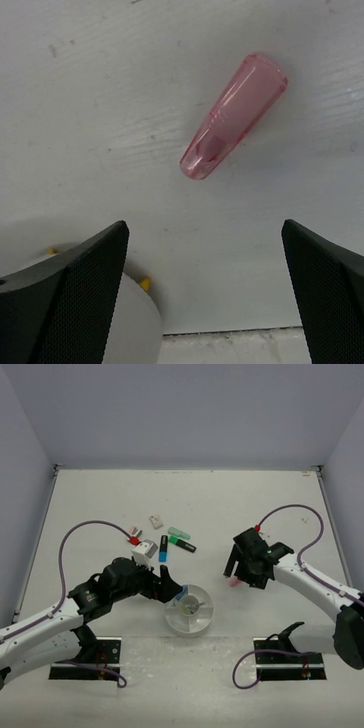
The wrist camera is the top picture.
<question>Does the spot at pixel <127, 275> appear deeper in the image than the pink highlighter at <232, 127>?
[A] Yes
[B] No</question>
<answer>A</answer>
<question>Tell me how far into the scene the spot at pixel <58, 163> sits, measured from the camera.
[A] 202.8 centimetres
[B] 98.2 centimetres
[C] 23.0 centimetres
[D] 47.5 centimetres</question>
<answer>C</answer>
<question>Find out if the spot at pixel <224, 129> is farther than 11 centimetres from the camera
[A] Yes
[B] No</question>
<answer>A</answer>
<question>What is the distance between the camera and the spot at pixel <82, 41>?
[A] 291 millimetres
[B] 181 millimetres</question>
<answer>B</answer>
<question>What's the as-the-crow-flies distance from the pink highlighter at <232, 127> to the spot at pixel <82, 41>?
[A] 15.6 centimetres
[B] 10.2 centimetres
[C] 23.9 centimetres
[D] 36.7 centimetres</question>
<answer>B</answer>
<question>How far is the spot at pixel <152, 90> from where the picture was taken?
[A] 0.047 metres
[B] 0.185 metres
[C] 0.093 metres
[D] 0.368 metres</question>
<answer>B</answer>
